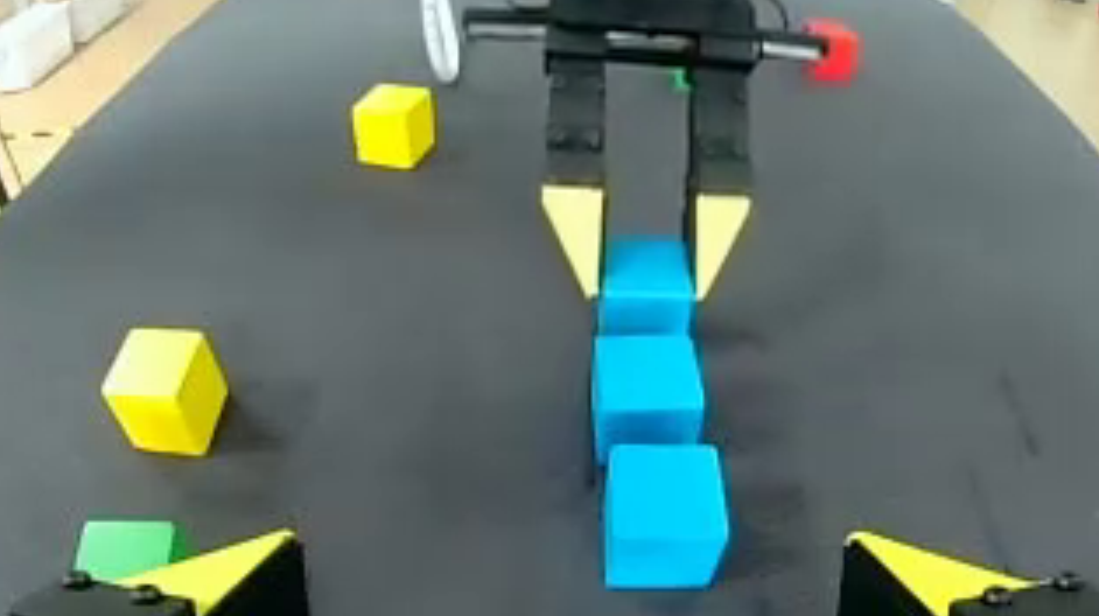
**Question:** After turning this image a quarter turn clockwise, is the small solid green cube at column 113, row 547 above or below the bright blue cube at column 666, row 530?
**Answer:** above

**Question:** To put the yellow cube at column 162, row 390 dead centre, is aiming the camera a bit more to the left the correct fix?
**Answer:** yes

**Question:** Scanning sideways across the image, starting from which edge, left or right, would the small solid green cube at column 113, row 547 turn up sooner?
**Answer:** left

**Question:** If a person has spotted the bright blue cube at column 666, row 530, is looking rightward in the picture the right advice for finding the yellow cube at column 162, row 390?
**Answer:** no

